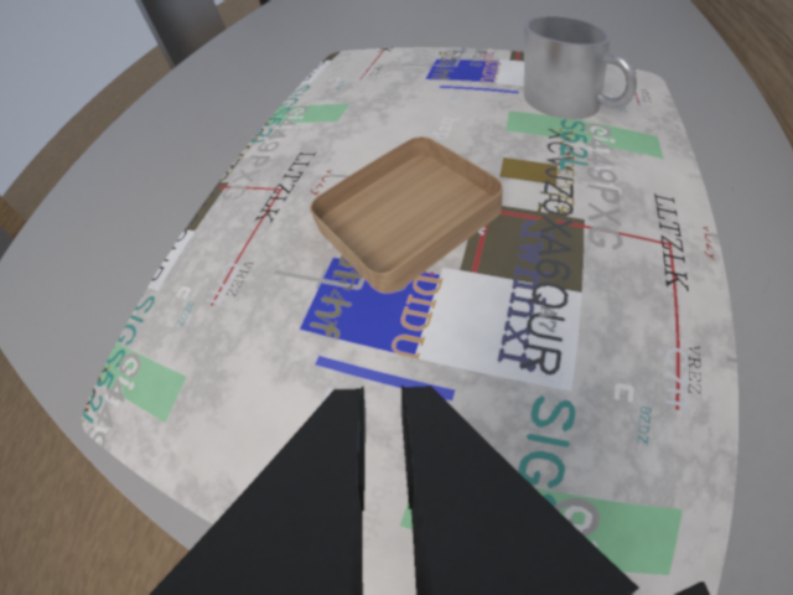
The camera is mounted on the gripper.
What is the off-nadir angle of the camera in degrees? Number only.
33
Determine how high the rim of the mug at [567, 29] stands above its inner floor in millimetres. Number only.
72
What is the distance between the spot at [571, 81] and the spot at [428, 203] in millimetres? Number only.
172
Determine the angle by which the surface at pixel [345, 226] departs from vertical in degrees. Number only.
90
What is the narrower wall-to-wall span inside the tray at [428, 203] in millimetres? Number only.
90
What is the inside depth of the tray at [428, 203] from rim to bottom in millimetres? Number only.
19
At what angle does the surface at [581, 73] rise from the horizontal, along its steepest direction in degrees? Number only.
90
